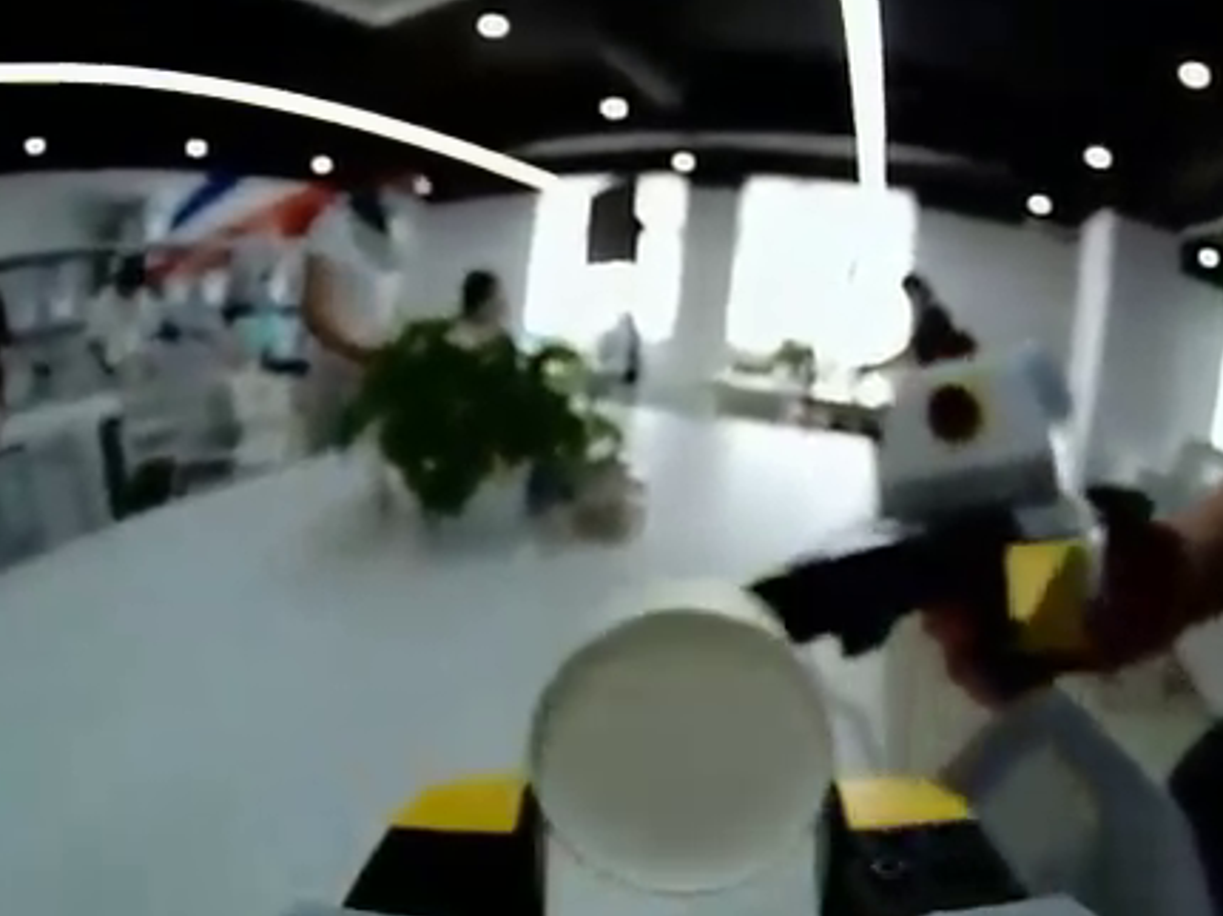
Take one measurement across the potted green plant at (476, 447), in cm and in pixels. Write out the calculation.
Real size ≈ 24.0 cm
Edge pixels: (464, 507), (500, 340)
Apparent size = √((500 − 464)² + (507 − 340)²) = 171 px
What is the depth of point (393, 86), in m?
3.281
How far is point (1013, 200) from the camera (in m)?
4.129
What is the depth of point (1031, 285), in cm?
428.5
